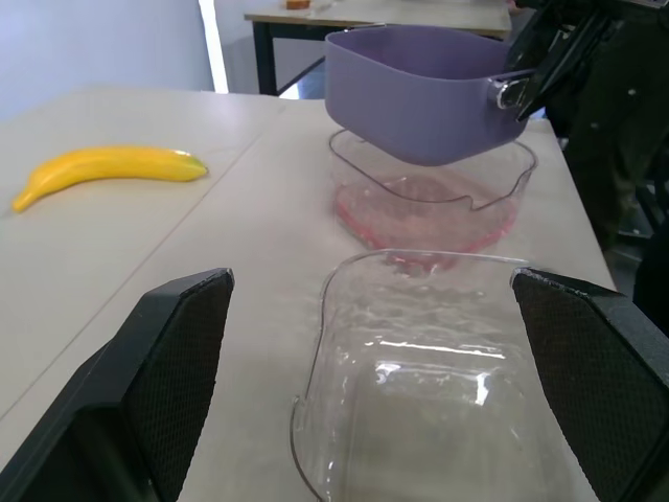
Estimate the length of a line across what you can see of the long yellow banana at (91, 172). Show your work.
Physical span ~ 16.9 cm
Endpoints: (24, 185), (192, 154)
Span in the image = sqrt((192 - 24)**2 + (185 - 154)**2) = 171 px
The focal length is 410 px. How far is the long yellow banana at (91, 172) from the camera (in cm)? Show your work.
Depth = focal length * physical span / span in the image = 410 * 16.9 / 171 = 40.5 cm
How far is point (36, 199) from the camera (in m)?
0.415
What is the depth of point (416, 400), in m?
0.246
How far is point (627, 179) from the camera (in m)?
0.864
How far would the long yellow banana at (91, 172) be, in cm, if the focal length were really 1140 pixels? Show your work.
Depth = focal length * physical span / span in the image = 1140 * 16.9 / 171 = 112.7 cm
